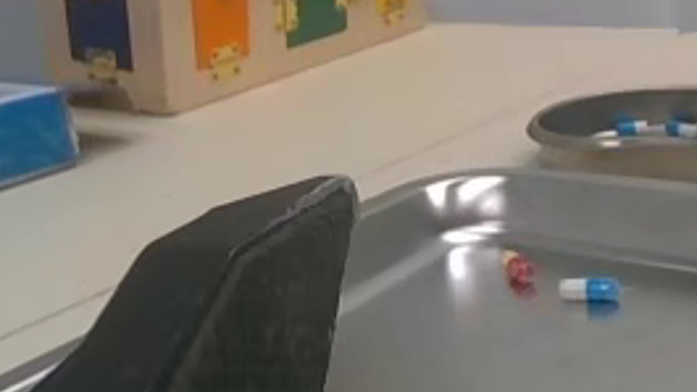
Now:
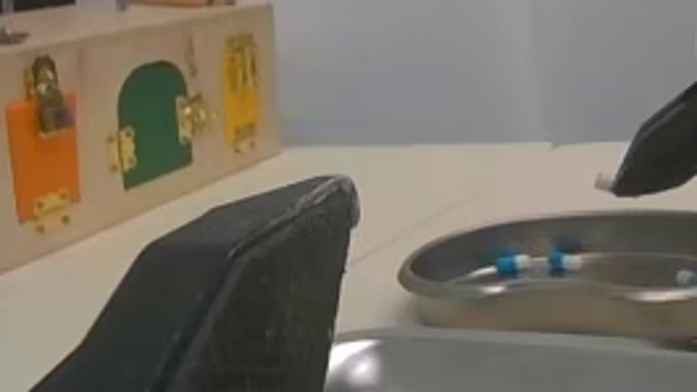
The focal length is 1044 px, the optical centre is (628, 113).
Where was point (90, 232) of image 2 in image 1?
[256, 84]
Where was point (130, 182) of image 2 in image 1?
[291, 42]
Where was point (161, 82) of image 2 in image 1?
out of view
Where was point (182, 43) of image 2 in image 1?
out of view
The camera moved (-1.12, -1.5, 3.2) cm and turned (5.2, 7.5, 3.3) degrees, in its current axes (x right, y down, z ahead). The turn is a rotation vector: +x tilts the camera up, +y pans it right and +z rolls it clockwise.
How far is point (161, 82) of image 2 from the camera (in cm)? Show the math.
Same point in image 1: out of view, so can't triangulate
Depth by eye ≈ 71.9 cm
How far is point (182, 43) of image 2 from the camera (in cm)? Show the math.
Same point in image 1: out of view, so can't triangulate
Depth by eye ≈ 73.9 cm
